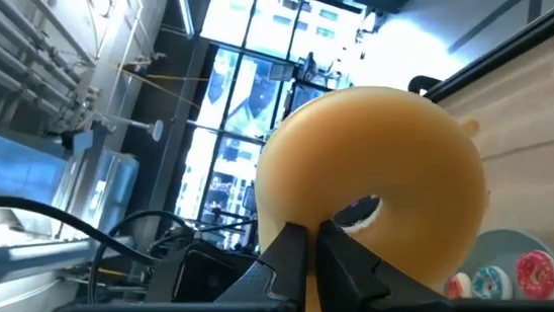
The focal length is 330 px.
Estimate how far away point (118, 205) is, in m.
3.76
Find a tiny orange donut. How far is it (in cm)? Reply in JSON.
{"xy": [370, 142], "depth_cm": 10.1}
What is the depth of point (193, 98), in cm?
425.9
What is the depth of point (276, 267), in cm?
7.0
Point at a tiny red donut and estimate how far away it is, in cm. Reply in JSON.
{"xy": [541, 280], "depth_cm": 31.0}
